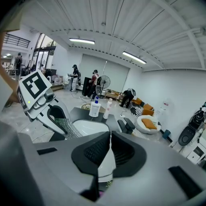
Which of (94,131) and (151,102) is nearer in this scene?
(94,131)

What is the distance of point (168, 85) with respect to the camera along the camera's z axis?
1609mm

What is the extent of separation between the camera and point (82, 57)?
3393 millimetres

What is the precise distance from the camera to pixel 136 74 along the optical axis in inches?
141.56

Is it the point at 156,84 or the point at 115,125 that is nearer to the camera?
the point at 115,125

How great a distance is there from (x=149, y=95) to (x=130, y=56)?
2.156 meters

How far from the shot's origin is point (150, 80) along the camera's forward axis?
8.917 feet

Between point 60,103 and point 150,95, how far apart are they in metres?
3.579

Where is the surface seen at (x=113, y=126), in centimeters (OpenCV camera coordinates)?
(9.3, 21.9, 52.7)

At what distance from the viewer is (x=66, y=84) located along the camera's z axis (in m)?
3.349

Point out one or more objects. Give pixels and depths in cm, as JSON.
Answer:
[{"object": "basin", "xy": [89, 127], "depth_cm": 48.6}]

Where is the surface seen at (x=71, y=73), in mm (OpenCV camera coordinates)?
(-2160, -1972, 3705)

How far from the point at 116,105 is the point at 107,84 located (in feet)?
4.705

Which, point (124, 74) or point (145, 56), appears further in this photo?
point (124, 74)

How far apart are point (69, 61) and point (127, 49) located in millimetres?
3656

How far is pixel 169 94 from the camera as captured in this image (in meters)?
1.557

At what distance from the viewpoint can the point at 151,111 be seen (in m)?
2.234

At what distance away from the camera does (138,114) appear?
7.786 ft
